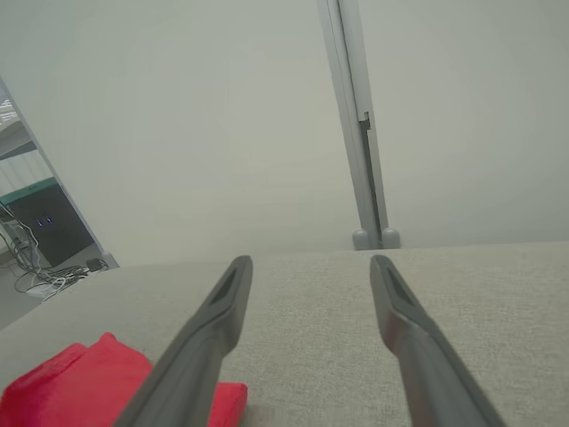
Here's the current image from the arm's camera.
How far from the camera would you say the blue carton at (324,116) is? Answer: Not in view.
